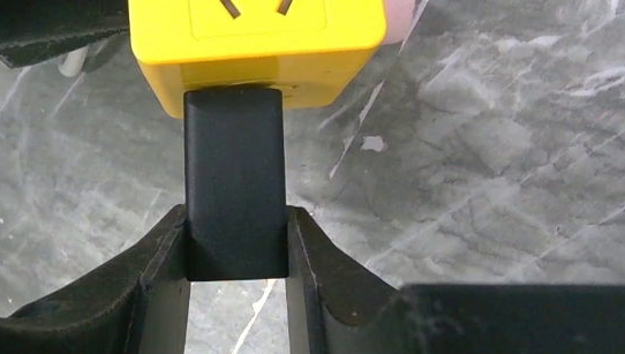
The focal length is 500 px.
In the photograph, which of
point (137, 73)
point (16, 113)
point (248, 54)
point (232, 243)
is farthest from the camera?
point (16, 113)

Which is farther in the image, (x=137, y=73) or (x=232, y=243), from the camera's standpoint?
(x=137, y=73)

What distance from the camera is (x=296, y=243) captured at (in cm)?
11.7

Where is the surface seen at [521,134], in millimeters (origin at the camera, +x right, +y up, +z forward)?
(70, 15, 176)

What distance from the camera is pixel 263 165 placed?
0.134 metres

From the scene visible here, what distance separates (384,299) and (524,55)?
0.125 meters

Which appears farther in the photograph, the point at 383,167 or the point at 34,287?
the point at 34,287

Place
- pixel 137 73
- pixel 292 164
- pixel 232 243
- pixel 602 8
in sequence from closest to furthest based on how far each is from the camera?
pixel 232 243
pixel 602 8
pixel 292 164
pixel 137 73

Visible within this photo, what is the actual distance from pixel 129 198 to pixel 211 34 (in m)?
0.143

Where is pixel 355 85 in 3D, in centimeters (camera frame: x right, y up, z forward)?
(1.6, 3.5, 19.3)

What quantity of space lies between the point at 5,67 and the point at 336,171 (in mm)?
190

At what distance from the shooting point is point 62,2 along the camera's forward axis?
15.9cm

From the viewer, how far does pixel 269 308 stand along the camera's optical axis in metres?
0.212

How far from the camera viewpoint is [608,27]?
166mm

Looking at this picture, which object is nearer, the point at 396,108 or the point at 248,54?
the point at 248,54

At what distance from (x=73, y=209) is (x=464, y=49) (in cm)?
19.4

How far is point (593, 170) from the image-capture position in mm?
171

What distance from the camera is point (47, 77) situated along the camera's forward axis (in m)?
0.241

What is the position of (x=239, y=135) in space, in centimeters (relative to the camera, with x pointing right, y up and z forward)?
(-2.0, 1.1, 13.3)

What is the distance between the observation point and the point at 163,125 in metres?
0.221

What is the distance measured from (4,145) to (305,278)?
227mm

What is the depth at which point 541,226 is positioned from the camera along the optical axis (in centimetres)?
17.7

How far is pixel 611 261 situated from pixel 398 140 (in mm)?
78
